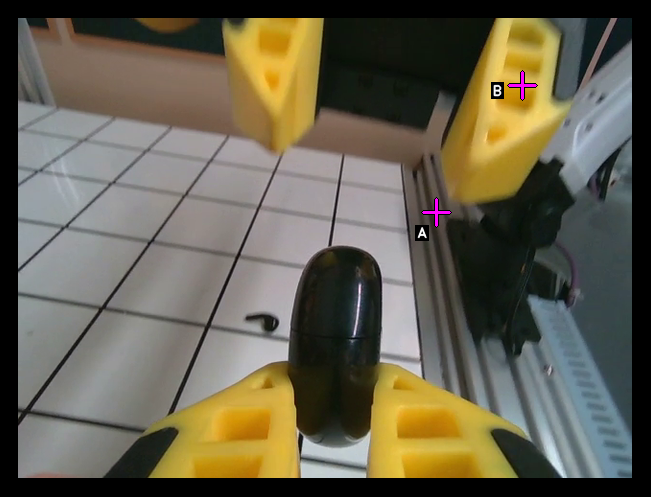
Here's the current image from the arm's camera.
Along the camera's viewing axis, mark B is 4 inches out.
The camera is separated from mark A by 22 inches.
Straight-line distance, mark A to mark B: 18 inches.
